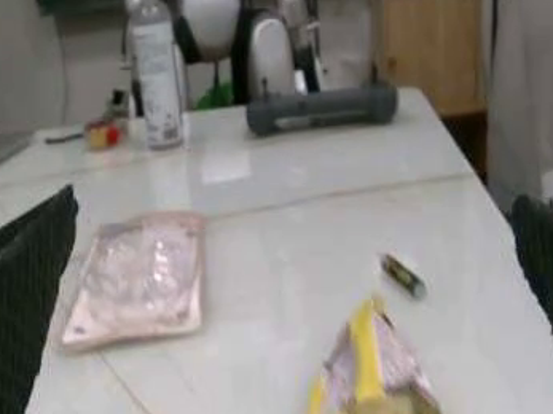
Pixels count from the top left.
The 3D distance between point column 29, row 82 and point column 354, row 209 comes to 266 cm.
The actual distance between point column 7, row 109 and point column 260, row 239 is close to 274 cm.
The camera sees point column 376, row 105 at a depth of 72 cm.
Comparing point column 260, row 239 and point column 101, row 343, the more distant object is point column 260, row 239.
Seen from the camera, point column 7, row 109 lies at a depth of 274 cm.
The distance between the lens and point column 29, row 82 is 269 cm.
